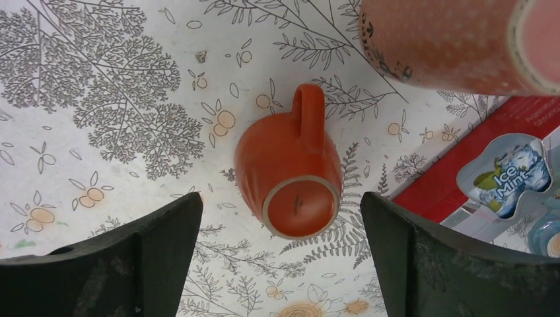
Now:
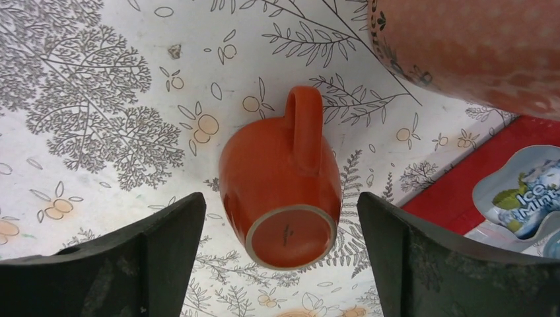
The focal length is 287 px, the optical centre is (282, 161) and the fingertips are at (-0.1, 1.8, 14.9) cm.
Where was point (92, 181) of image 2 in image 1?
[122, 171]
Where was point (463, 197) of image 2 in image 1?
[449, 182]
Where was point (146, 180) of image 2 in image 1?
[170, 170]
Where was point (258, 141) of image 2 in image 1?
[269, 131]
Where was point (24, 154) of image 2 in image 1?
[67, 146]
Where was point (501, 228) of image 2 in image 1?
[483, 207]
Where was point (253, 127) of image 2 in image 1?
[265, 121]
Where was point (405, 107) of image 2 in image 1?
[394, 104]
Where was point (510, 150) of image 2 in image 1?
[487, 140]
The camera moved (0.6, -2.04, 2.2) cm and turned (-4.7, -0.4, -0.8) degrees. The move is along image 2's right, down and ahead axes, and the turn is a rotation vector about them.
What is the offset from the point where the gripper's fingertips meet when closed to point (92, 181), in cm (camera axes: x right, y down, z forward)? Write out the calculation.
In image 1: (122, 171)
Lens distortion: small
With the camera's turn undone = (122, 171) rotated by (4.7, 0.4, 0.8) degrees = (125, 145)
Parallax in y = 145 - 181 = -36 px
Pixels from centre = 145 - 161 = -16 px
Depth = (focal length × move down - pixels from centre × move ahead) / parallax = (287 × (-2.04) - (-16) × 2.2) / (-36) = (-585.48 - (-35.2)) / (-36) = -550.28 / (-36) = 15.3 cm
Right of the camera ≈ -10.3 cm
Down from the camera ≈ 1.1 cm
From the fingertips = (right, down, depth) - fingertips = (-10.3, 1.1, 15.3) - (-0.1, 1.8, 14.9) = (-10.2, -0.7, 0.4) cm
Between the fingers? no
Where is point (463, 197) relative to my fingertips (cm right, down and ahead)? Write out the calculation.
In image 1: (449, 182)
Lens distortion: small
With the camera's turn undone = (449, 182) rotated by (4.7, 0.4, 0.8) degrees = (451, 161)
Parallax in y = 161 - 197 = -36 px
Pixels from centre = 161 - 161 = 0 px
Depth = (focal length × move down - pixels from centre × move ahead) / parallax = (287 × (-2.04) - 0 × 2.2) / (-36) = (-585.48 - 0) / (-36) = -585.48 / (-36) = 16.3 cm
Right of the camera ≈ 10.5 cm
Down from the camera ≈ 2.0 cm
From the fingertips = (right, down, depth) - fingertips = (10.5, 2.0, 16.3) - (-0.1, 1.8, 14.9) = (10.6, 0.2, 1.4) cm
Between the fingers? no
